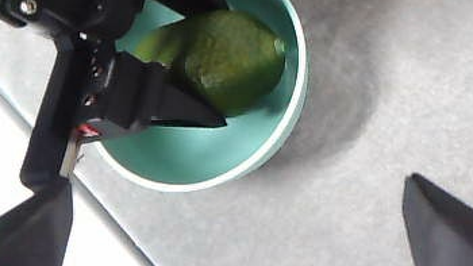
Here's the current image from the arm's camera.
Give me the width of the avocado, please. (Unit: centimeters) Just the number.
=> 5.8
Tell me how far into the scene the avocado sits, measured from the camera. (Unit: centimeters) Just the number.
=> 27.7
